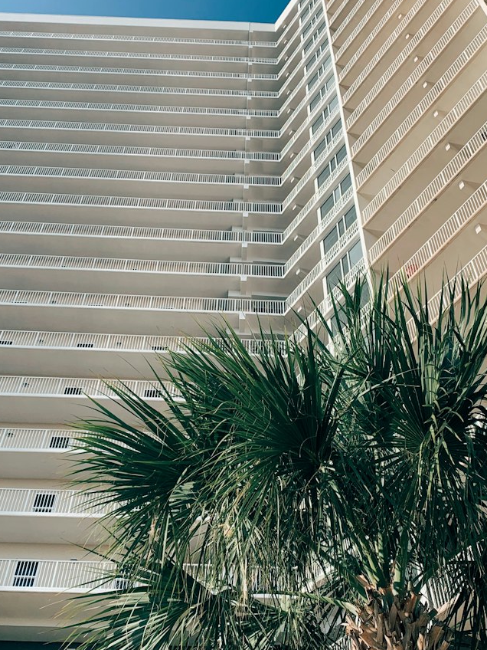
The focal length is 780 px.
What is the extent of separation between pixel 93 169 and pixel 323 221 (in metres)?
11.8

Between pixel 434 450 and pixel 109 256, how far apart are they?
83.0 feet

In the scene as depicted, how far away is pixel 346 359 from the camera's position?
8.15 meters

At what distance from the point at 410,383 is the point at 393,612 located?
7.02 feet

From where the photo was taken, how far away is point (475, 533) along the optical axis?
23.9 ft

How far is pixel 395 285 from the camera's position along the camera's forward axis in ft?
28.4

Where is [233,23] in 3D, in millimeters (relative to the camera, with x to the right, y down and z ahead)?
(-554, -17381, 46466)

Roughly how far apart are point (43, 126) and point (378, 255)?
19748mm

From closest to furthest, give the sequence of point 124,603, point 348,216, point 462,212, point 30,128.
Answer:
1. point 124,603
2. point 462,212
3. point 348,216
4. point 30,128

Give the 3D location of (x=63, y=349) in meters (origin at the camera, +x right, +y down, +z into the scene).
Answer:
(-6.05, 0.83, 26.32)

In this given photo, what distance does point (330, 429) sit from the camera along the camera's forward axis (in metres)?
7.55

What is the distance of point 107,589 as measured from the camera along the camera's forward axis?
20.7m

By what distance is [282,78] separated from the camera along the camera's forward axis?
4169 cm

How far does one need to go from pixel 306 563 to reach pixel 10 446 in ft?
59.4

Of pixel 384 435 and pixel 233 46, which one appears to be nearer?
pixel 384 435

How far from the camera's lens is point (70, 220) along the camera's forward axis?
3238 centimetres

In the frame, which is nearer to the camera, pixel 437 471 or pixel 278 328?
pixel 437 471

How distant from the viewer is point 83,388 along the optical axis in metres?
26.3

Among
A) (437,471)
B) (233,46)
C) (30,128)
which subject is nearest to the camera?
(437,471)

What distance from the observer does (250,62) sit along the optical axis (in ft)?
142

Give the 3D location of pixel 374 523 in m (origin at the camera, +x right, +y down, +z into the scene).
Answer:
(1.29, 1.96, 7.63)

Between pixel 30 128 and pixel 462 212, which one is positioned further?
pixel 30 128

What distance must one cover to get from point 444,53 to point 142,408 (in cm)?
2371
